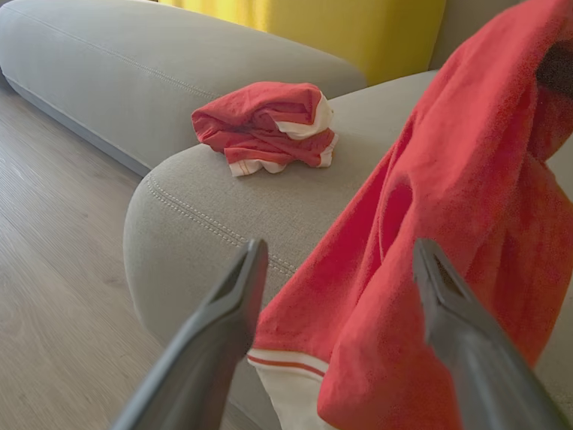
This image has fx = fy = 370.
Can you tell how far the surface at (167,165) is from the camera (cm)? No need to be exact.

approximately 49 cm

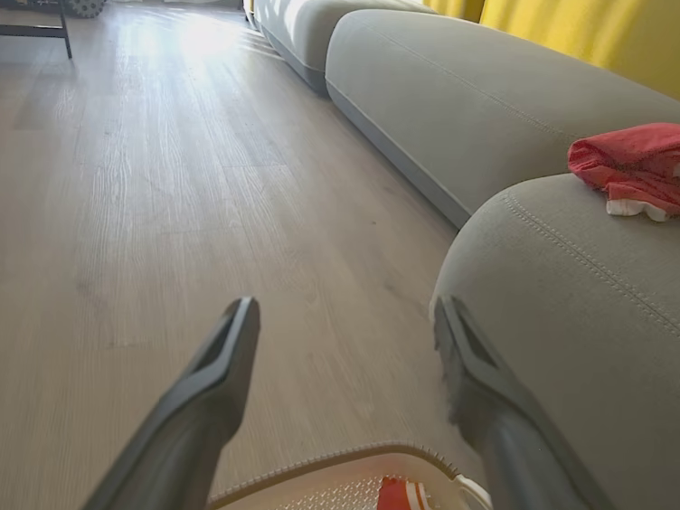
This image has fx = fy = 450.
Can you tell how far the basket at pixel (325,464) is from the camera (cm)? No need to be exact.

approximately 42 cm

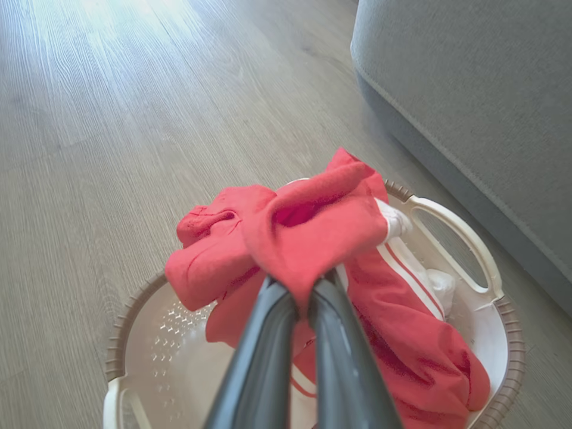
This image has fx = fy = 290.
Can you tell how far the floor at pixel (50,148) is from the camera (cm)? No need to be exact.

approximately 51 cm

